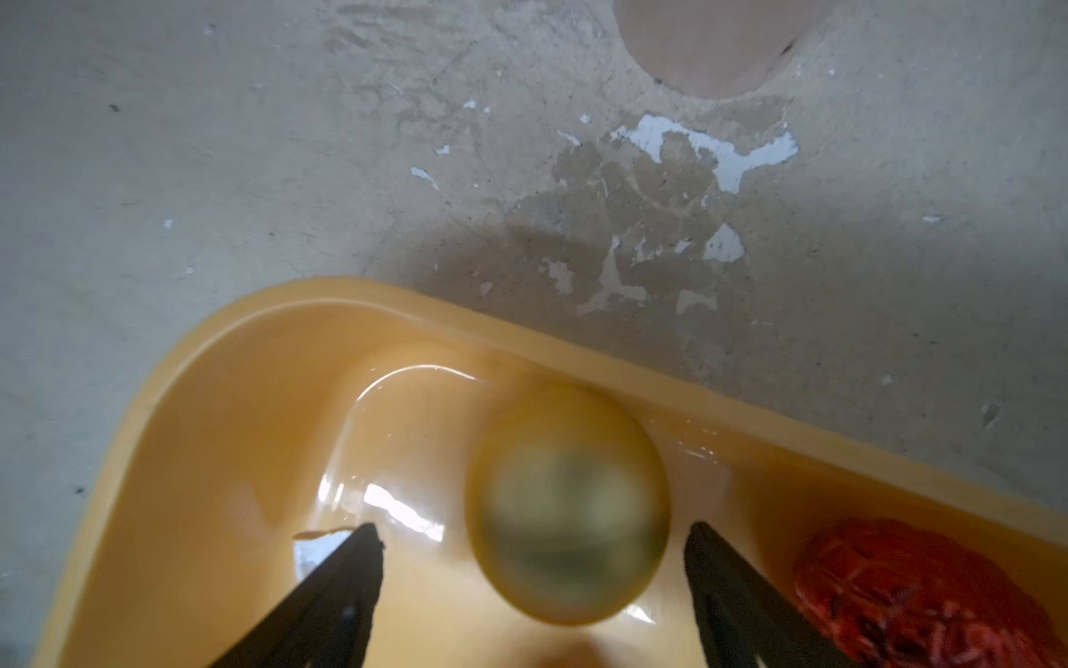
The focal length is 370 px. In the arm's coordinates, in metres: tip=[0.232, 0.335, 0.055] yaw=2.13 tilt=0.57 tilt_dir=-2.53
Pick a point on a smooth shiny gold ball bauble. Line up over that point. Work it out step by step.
Smooth shiny gold ball bauble: pixel (568, 502)
Where the gripper would land: (534, 546)
Gap right in the image ≈ 0.008 m
Gap up in the image ≈ 0.011 m
Image right, in the arm's axes = (cos(yaw), sin(yaw)) = (cos(2.13), sin(2.13)) = (-0.531, 0.848)
Image up, in the arm's axes = (-sin(yaw), cos(yaw)) = (-0.848, -0.531)
Move = gap right * image right + gap up * image up = 0.008 * (-0.531, 0.848) + 0.011 * (-0.848, -0.531) = (-0.014, 0.001) m
Target = tip + move = (0.232, 0.335) + (-0.014, 0.001) = (0.218, 0.336) m
Distance to move = sqrt((-0.014)^2 + 0.001^2) = 0.014 m
Already lined up (within 0.02 m)? 0.014 < 0.02, so yes
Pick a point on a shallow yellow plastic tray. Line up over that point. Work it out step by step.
Shallow yellow plastic tray: pixel (173, 376)
Where the gripper would land: (534, 546)
Gap right in the image ≈ -0.076 m
Gap up in the image ≈ 0.039 m
Image right, in the arm's axes = (cos(yaw), sin(yaw)) = (cos(2.13), sin(2.13)) = (-0.531, 0.848)
Image up, in the arm's axes = (-sin(yaw), cos(yaw)) = (-0.848, -0.531)
Move = gap right * image right + gap up * image up = -0.076 * (-0.531, 0.848) + 0.039 * (-0.848, -0.531) = (0.007, -0.085) m
Target = tip + move = (0.232, 0.335) + (0.007, -0.085) = (0.239, 0.250) m
Distance to move = sqrt(0.007^2 + (-0.085)^2) = 0.085 m
Already lined up (within 0.02 m)? 0.085 >= 0.02, so no
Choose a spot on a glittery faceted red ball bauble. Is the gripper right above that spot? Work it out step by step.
Glittery faceted red ball bauble: pixel (900, 590)
Where the gripper would land: (534, 546)
Gap right in the image ≈ 0.092 m
Gap up in the image ≈ -0.009 m
Image right, in the arm's axes = (cos(yaw), sin(yaw)) = (cos(2.13), sin(2.13)) = (-0.531, 0.848)
Image up, in the arm's axes = (-sin(yaw), cos(yaw)) = (-0.848, -0.531)
Move = gap right * image right + gap up * image up = 0.092 * (-0.531, 0.848) + (-0.009) * (-0.848, -0.531) = (-0.041, 0.083) m
Target = tip + move = (0.232, 0.335) + (-0.041, 0.083) = (0.191, 0.418) m
Distance to move = sqrt((-0.041)^2 + 0.083^2) = 0.093 m
Lined up (within 0.02 m)? 0.093 >= 0.02, so no
